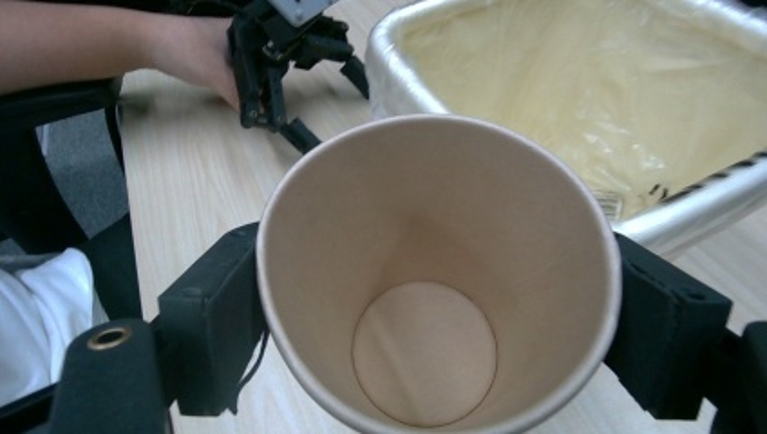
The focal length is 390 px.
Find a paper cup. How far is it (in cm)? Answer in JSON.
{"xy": [435, 272], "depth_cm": 14.6}
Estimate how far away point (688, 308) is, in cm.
6.2
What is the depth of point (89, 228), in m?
1.193
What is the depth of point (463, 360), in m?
0.129
